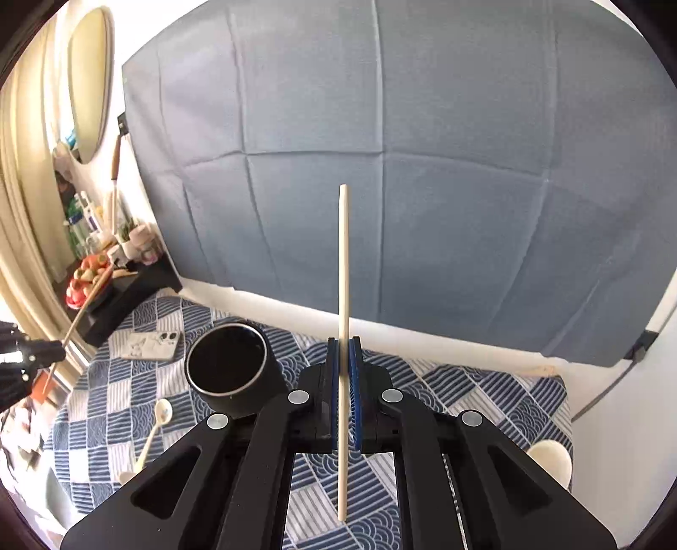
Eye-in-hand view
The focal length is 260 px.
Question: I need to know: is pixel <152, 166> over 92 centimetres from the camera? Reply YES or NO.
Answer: NO

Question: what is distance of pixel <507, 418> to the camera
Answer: 30.9 centimetres

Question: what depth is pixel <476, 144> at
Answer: 23.7 centimetres

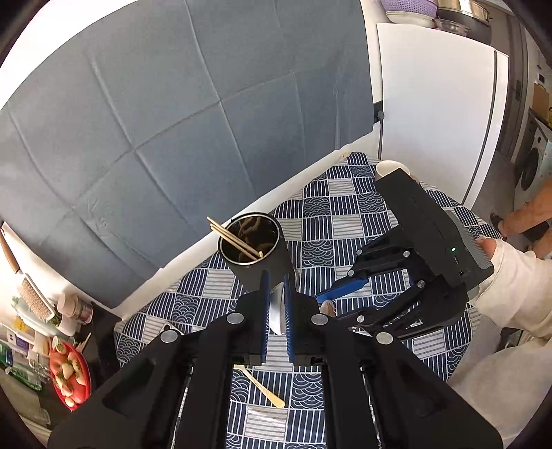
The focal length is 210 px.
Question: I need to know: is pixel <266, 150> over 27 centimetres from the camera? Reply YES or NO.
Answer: YES

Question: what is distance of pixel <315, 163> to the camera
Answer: 68.0 centimetres

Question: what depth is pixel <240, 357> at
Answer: 6.6 centimetres

